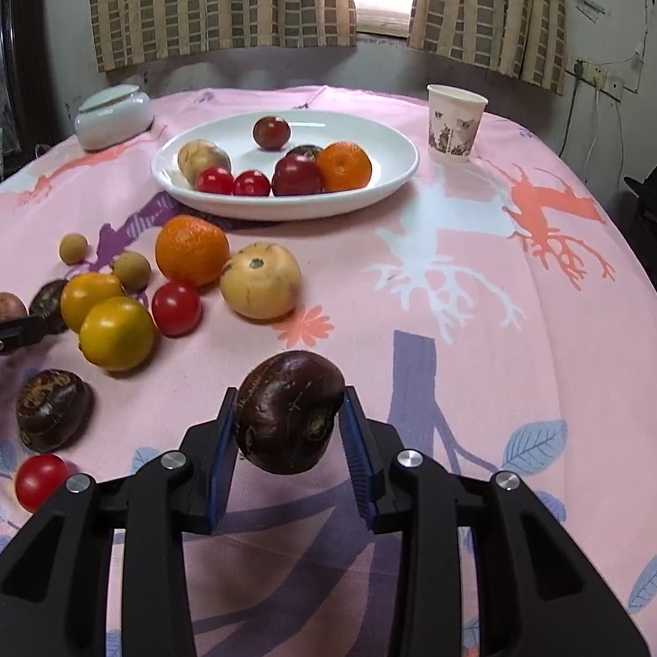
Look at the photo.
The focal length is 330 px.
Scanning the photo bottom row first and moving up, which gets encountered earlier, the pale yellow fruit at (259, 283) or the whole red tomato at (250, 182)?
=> the pale yellow fruit
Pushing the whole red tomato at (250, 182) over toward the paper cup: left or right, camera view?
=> right
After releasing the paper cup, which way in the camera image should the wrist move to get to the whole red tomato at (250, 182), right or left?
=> left
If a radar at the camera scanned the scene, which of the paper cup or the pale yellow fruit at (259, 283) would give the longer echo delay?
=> the paper cup
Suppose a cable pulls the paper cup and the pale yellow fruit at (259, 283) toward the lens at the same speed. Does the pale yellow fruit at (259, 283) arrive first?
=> yes
